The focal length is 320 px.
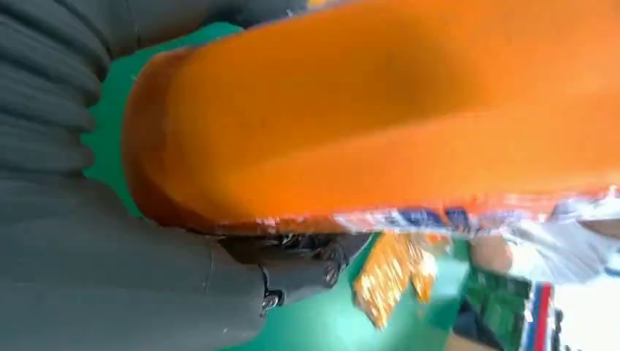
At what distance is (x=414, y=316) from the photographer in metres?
0.56

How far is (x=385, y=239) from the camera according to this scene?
1.424 ft

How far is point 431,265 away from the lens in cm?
58.1

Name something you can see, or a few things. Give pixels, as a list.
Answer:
- bottle (395, 110)

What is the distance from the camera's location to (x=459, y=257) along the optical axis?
0.72 meters

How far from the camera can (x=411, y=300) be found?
0.54 meters

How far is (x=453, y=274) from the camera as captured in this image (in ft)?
2.32

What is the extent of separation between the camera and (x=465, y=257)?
2.495ft

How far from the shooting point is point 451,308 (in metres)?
0.73
